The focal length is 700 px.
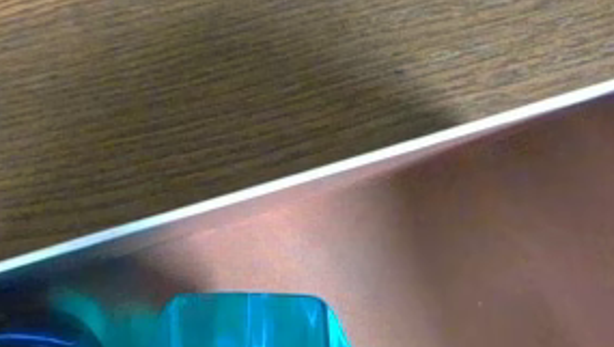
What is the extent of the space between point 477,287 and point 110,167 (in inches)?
5.04

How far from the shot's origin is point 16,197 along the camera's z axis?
0.224 m

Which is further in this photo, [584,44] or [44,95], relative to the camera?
[584,44]

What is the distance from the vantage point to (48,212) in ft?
0.736

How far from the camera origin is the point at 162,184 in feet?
0.753

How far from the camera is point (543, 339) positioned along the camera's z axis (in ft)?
0.771

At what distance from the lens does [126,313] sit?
22.3 centimetres

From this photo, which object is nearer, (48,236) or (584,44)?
(48,236)

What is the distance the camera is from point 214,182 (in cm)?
23.1

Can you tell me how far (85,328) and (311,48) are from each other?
0.392ft

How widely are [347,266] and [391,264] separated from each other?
0.047ft

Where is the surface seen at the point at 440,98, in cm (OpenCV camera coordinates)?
(4.5, -2.5, 24.3)

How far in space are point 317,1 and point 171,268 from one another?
0.339ft

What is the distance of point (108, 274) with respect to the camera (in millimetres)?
223

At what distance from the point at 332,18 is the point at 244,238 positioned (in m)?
0.081

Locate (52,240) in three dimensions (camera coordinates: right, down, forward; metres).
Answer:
(-0.084, 0.022, 0.223)

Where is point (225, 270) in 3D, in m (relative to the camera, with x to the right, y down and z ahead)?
(-0.027, 0.032, 0.230)

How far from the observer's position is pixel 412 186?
237 mm

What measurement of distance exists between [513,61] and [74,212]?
158 millimetres

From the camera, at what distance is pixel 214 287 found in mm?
229
